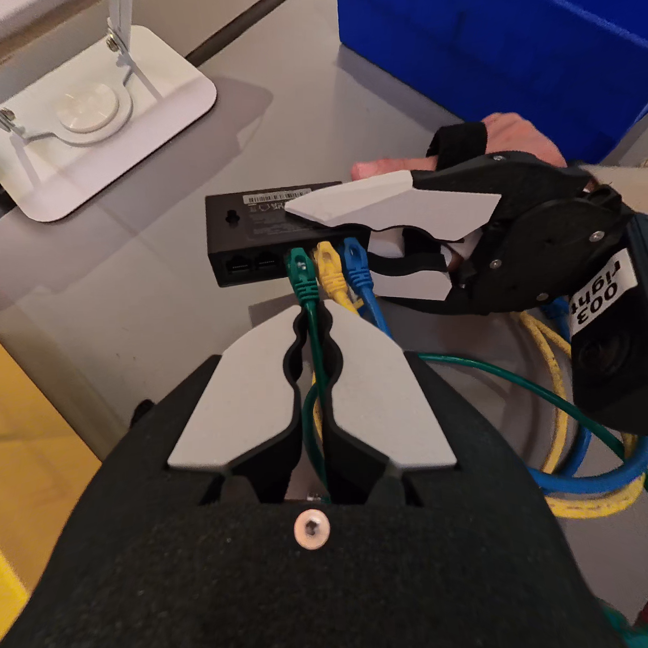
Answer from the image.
The straight-line distance between the spot at pixel [264, 74] and the yellow bin @ [15, 430] is thirty-eight centimetres.
From the viewpoint of this photo, the spot at pixel [264, 74] is thirty-one centimetres away.
The black switch @ [263, 235] lies at roughly fifteen centimetres from the camera.
The camera is separated from the yellow bin @ [15, 430] by seventeen centimetres.
The blue bin @ [495, 55] lies at roughly twenty-three centimetres from the camera.
The distance from the spot at pixel [187, 200] to the blue bin @ [495, 55] is twenty-eight centimetres.
From the camera's viewpoint, the farther of the spot at pixel [416, 210] and the spot at pixel [278, 159] is the spot at pixel [278, 159].
The distance separating the black switch @ [263, 235] and the spot at pixel [278, 495] is roughly eighteen centimetres.
